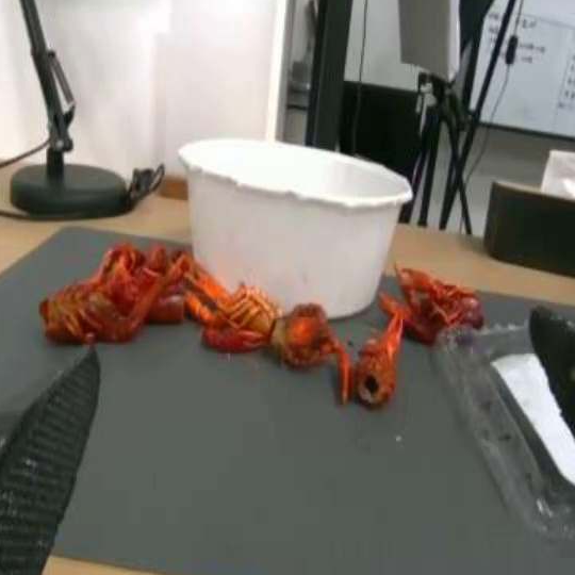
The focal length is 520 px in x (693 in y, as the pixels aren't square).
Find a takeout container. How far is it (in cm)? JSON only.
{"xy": [291, 220], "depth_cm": 42.3}
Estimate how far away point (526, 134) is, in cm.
245.9
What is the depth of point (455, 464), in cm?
31.9
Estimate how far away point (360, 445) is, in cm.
32.3
